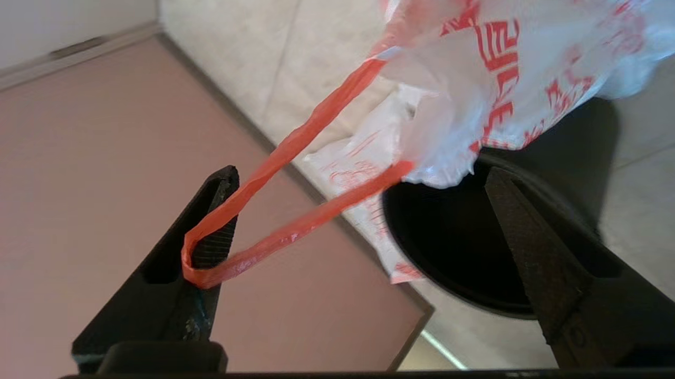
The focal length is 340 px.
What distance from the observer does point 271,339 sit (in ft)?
2.91

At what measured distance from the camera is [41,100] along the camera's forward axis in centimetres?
93.4

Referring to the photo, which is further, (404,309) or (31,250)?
(404,309)

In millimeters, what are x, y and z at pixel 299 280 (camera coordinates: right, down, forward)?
(-104, 258, 976)

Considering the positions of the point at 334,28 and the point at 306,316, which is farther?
the point at 306,316

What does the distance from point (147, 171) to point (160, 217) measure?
0.14 metres

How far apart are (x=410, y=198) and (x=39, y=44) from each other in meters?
0.98

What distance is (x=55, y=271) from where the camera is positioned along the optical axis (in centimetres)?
78.4

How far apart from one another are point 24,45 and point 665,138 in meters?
1.27

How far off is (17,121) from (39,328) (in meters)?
0.55

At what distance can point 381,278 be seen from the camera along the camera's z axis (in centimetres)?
104.7

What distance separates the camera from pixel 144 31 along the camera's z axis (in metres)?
1.01

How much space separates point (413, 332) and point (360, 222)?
1.221 ft

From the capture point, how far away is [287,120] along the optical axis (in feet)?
3.10

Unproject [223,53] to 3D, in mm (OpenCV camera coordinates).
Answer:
(-318, -389, 954)

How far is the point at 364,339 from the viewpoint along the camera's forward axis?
0.97 metres

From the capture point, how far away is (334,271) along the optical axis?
3.337ft

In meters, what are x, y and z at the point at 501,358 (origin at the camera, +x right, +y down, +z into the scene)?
(0.469, 0.474, 0.943)

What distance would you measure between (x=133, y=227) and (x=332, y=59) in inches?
26.03

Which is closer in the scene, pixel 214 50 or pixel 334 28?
pixel 334 28

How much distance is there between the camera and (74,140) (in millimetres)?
922
